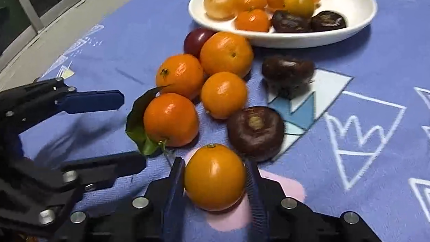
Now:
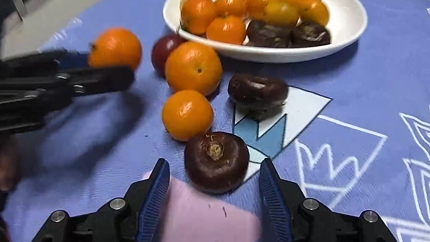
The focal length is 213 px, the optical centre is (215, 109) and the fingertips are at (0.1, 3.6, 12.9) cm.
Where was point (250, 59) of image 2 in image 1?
[276, 46]
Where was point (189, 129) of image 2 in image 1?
[228, 108]
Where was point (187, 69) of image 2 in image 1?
[222, 54]
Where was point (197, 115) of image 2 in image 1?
[236, 93]
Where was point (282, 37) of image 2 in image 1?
[303, 26]
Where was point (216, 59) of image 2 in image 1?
[247, 45]
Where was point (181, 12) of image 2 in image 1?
[205, 8]
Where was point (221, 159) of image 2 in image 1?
[262, 128]
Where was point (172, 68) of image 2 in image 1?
[207, 55]
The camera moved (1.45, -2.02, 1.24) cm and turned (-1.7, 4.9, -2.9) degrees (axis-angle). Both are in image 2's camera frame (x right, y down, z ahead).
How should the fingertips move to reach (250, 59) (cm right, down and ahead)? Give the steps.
In image 1: (276, 46)
Lens distortion: too large to triangulate
Depth by eye: about 17.8 cm
Right of the camera = (x - centre x) * depth / focal length = (250 - 215) * 17.8 / 213 = 2.9 cm
Down from the camera = (y - centre y) * depth / focal length = (59 - 109) * 17.8 / 213 = -4.2 cm
From the fingertips = (right, down, depth) - fingertips = (2.9, -4.2, 17.8) - (0.1, 3.6, 12.9) = (2.8, -7.8, 4.9) cm
Between the fingers? no
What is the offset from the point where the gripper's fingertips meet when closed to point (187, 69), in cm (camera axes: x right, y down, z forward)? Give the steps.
In image 1: (222, 54)
Lens distortion: small
Corrected for the turn = (222, 54) rotated by (1.7, -4.9, 2.9) degrees = (207, 47)
Parallax in y = 47 - 69 = -22 px
Pixels from centre = 47 - 109 = -62 px
Depth = (focal length * move down - pixels from centre * move ahead) / parallax = (213 * (-2.02) - (-62) * 1.24) / (-22) = (-430.26 - (-76.88)) / (-22) = -353.38 / (-22) = 16.1 cm
Right of the camera = (x - centre x) * depth / focal length = (187 - 215) * 16.1 / 213 = -2.1 cm
Down from the camera = (y - centre y) * depth / focal length = (69 - 109) * 16.1 / 213 = -3.0 cm
From the fingertips = (right, down, depth) - fingertips = (-2.1, -3.0, 16.1) - (0.1, 3.6, 12.9) = (-2.2, -6.6, 3.2) cm
Between the fingers? no
